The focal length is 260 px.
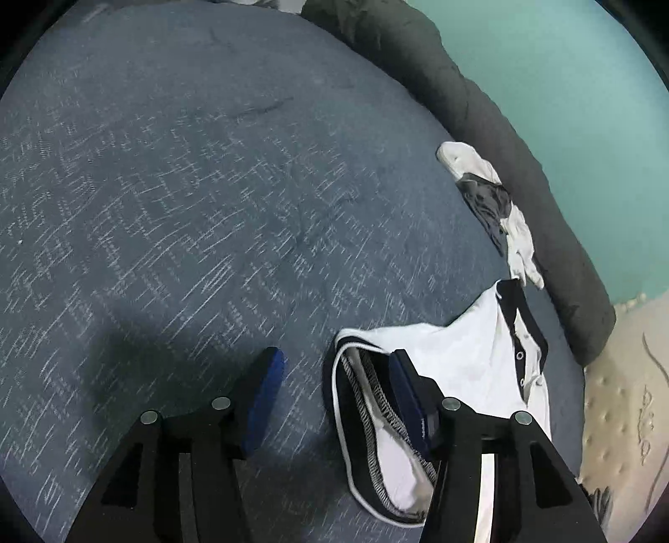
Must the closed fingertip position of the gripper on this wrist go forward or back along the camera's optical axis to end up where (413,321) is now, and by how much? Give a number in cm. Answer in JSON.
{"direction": "forward", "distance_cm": 6.4}

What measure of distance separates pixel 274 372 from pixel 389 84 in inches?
26.34

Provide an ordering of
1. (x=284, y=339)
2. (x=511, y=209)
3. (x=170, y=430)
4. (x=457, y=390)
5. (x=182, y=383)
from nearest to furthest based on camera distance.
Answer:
(x=170, y=430) < (x=182, y=383) < (x=284, y=339) < (x=457, y=390) < (x=511, y=209)

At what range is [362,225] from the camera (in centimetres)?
20.4

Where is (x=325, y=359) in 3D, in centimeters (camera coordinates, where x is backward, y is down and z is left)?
(-13.7, 4.3, 0.6)

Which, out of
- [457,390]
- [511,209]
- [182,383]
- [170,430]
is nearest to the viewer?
[170,430]

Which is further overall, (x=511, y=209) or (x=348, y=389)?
(x=511, y=209)

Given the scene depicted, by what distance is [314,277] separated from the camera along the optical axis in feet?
0.510

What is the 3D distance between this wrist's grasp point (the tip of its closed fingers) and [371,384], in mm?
31

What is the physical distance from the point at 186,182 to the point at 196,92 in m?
0.109

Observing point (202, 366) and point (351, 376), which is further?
point (351, 376)

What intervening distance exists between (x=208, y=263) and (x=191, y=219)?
0.028 meters

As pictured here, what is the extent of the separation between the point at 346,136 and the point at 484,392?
30.8 cm

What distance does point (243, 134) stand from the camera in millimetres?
164

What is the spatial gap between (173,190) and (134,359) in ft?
0.304

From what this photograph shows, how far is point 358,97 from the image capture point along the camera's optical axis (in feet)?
1.117

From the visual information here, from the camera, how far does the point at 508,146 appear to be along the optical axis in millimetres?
543

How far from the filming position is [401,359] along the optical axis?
0.101m

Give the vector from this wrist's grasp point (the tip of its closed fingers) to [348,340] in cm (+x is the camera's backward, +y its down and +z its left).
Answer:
(-0.7, -0.2, -0.7)

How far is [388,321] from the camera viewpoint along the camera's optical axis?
17.8 centimetres

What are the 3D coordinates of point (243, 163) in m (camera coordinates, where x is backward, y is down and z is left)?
(-0.155, -0.081, 0.062)

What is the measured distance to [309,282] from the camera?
152 millimetres

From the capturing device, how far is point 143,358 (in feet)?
0.273

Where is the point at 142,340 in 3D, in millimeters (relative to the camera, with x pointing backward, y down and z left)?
(-86, 25, 83)

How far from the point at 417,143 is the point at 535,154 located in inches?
30.16

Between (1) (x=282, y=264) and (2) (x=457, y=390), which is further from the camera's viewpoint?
(2) (x=457, y=390)

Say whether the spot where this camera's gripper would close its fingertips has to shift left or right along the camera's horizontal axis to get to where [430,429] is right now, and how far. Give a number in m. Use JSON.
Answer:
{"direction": "right", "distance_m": 0.029}
